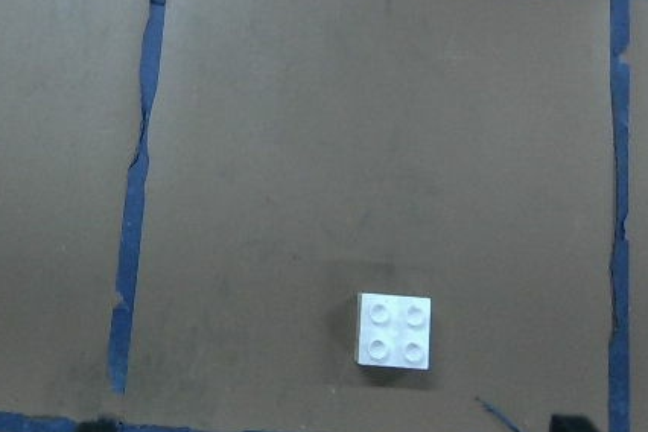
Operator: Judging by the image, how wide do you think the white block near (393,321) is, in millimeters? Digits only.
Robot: 32
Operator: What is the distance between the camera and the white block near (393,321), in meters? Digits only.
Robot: 0.318
